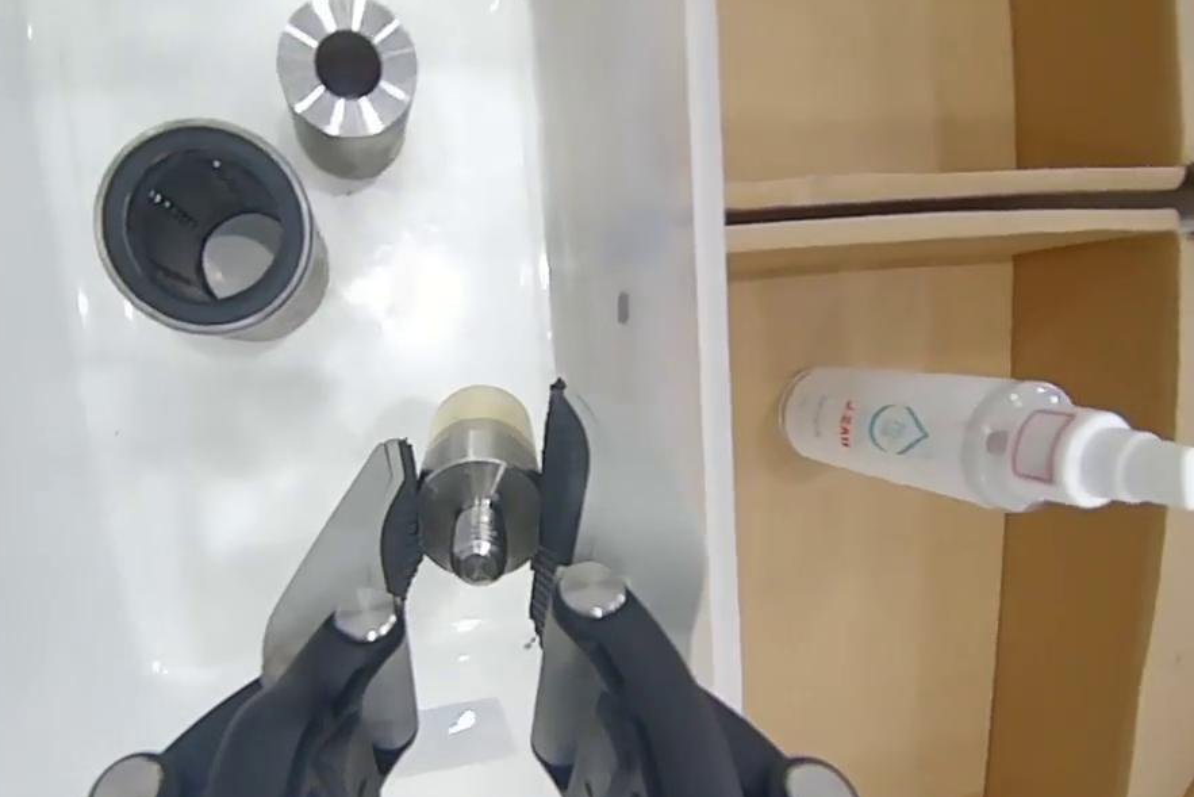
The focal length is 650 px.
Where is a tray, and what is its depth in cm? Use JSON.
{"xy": [134, 594], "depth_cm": 23.3}
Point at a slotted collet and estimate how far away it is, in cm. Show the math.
Position in the image: (348, 79)
Edges: (281, 86), (415, 86)
Apparent size = 415 - 281 = 134 px
Physical size ≈ 3.6 cm
Distance from the camera = focal length · physical size / apparent size = 650 · 3.6 / 134 = 17.5 cm
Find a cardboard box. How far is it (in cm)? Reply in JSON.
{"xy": [876, 704], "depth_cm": 30.4}
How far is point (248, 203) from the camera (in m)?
0.205
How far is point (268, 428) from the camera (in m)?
0.233
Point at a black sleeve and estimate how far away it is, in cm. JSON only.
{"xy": [207, 230], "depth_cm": 21.2}
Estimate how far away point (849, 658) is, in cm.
29.6
